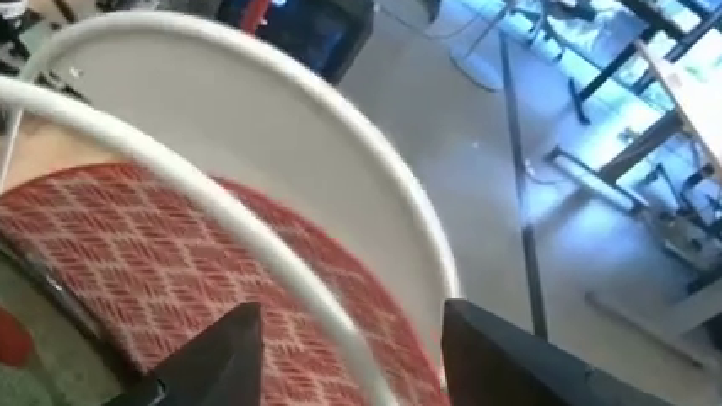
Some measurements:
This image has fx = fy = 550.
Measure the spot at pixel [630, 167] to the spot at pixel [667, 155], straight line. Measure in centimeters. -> A straight line from the spot at pixel [630, 167] to the spot at pixel [667, 155] would be 66.9 cm long.
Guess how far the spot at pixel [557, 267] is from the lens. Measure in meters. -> The spot at pixel [557, 267] lies at roughly 2.582 m from the camera.
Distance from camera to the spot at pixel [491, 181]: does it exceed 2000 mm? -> Yes.
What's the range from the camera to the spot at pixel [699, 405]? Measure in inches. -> In this image, the depth of the spot at pixel [699, 405] is roughly 96.1 in.
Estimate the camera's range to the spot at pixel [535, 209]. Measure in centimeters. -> The spot at pixel [535, 209] is at a depth of 285.0 cm.
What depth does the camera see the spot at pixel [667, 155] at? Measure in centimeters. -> Relative to the camera, the spot at pixel [667, 155] sits at a depth of 382.8 cm.
